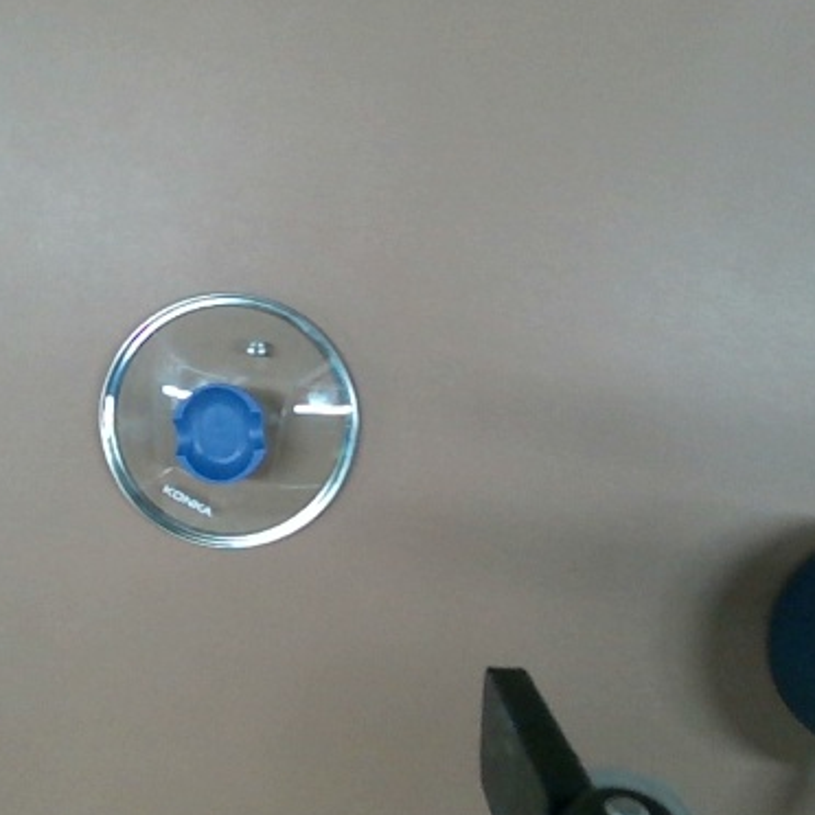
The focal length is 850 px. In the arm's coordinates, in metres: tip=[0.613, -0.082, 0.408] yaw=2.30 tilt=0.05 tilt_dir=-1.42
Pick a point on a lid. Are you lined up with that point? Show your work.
Lid: at (228, 402)
Going straight down, the gripper lands at: (296, 447)
Gap right in the image ≈ -0.039 m
Gap up in the image ≈ 0.036 m
Image right, in the arm's axes = (cos(yaw), sin(yaw)) = (cos(2.30), sin(2.30)) = (-0.666, 0.746)
Image up, in the arm's axes = (-sin(yaw), cos(yaw)) = (-0.746, -0.666)
Move = gap right × image right + gap up × image up = -0.039 × (-0.666, 0.746) + 0.036 × (-0.746, -0.666) = (-0.001, -0.053) m
Goal = tip + move = (0.613, -0.082) + (-0.001, -0.053) = (0.612, -0.135) m
Length of the move = √((-0.001)² + (-0.053)²) = 0.053 m
Lined up (within 0.02 m)? 0.053 ≥ 0.02, so no
